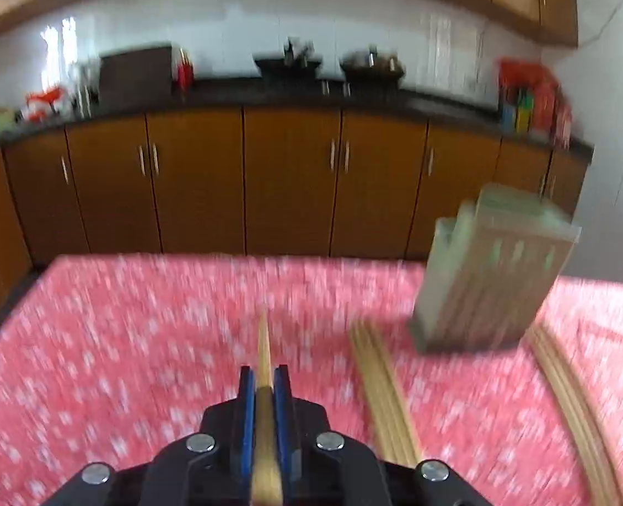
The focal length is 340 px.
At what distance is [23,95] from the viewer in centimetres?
134.1

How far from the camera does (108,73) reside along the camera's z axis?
54.30 inches

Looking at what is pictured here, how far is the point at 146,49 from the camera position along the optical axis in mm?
1387

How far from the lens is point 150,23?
1355mm

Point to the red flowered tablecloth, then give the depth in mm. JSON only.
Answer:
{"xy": [100, 376], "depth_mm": 226}

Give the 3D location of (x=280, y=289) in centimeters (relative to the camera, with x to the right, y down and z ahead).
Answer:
(-3.3, 3.8, 35.6)

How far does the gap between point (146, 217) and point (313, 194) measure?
2.351 feet

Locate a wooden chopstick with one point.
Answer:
(264, 343)

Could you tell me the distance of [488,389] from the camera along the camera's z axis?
259 millimetres

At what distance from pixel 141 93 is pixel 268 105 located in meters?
0.80

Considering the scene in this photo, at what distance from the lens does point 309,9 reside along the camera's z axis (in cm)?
145.7

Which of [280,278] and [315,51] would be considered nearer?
[280,278]

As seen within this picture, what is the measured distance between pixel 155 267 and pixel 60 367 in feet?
0.56

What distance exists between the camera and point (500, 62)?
1.66m

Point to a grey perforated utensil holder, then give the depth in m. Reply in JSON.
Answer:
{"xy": [486, 288], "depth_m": 0.255}

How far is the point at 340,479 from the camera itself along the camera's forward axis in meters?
0.06

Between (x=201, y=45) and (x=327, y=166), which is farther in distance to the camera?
(x=201, y=45)

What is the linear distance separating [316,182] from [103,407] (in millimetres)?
1253

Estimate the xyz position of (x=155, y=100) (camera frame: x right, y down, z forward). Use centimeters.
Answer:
(-61.9, -66.0, 121.0)

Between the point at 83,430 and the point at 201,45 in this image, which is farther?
the point at 201,45
